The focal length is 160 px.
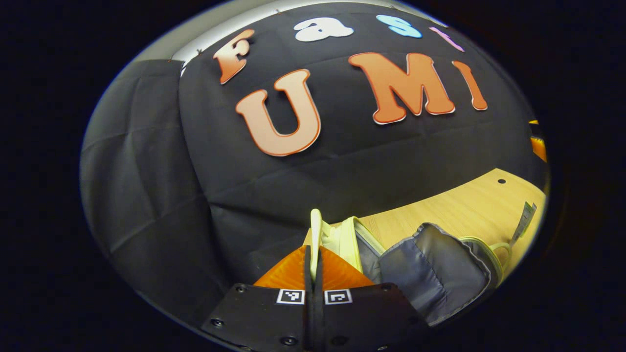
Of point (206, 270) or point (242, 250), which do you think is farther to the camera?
point (242, 250)

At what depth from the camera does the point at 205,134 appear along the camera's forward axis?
1.773 ft

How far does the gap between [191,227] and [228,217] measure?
0.594 feet

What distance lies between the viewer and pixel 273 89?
447mm

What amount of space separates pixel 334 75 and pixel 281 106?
0.22 meters

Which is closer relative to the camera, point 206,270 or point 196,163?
point 206,270

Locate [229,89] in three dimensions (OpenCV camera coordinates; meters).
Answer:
(-0.327, -0.400, 0.459)

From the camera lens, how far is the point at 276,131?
0.50 m

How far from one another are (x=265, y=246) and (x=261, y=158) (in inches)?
17.44

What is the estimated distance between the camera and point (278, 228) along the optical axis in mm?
652

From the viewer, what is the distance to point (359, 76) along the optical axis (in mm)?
400

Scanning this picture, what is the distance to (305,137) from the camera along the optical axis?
0.49m

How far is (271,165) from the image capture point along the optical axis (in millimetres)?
552

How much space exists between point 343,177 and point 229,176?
457 mm

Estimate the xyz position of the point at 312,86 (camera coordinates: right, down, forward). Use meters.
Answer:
(-0.001, -0.345, 0.431)

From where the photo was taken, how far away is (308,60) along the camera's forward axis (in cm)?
39.3

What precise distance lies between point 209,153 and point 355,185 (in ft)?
2.04

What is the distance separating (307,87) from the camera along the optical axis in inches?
16.95

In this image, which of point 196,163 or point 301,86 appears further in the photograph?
point 196,163

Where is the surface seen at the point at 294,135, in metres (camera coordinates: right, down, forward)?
(-0.060, -0.163, 0.495)

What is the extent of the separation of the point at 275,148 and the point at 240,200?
30.6 centimetres
